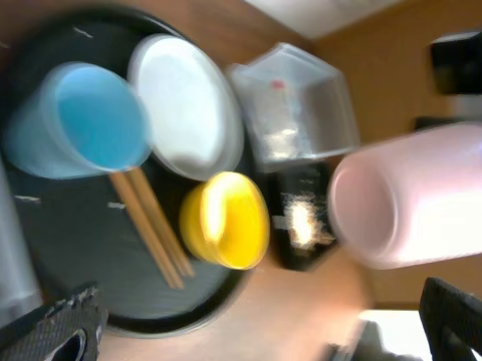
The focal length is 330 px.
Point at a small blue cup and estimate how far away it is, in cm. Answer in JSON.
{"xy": [77, 126], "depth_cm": 26.9}
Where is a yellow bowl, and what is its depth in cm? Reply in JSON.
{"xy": [225, 215], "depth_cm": 45.5}
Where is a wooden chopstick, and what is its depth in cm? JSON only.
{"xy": [122, 185], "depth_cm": 32.6}
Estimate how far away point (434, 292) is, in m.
0.087
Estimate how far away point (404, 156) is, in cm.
15.6
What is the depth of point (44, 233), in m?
0.260
